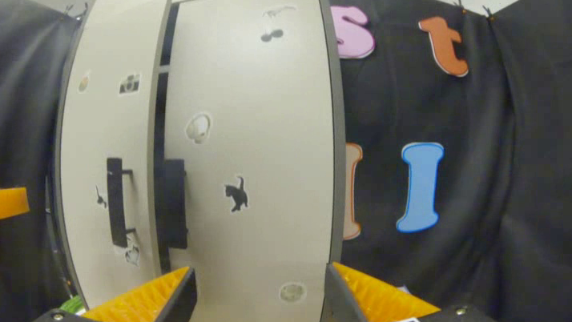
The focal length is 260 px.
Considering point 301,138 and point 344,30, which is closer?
point 301,138

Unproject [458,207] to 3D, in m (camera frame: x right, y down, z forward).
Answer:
(0.561, 0.162, 0.688)

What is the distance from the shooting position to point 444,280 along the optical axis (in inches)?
27.76

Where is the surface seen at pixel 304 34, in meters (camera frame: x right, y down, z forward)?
(0.033, -0.220, 0.356)

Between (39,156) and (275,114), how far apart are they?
883 mm

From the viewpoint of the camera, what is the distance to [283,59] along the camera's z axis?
355 millimetres

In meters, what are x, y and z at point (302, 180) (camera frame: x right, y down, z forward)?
(0.023, 0.030, 0.348)

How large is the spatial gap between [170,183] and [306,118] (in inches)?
8.72

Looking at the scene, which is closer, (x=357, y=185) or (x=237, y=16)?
(x=237, y=16)

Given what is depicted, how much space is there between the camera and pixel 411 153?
702 mm

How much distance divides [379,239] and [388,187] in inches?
7.39

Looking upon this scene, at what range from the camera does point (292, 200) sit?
0.348 meters

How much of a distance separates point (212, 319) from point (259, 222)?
9.00 inches

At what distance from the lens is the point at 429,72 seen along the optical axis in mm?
681

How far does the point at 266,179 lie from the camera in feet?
1.146

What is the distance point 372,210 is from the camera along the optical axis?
0.727m

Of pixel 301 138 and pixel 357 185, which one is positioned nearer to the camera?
pixel 301 138

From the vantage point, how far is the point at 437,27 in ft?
2.217

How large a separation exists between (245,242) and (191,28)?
40.3 centimetres

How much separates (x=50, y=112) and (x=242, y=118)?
0.859 metres

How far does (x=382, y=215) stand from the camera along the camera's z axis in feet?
2.378
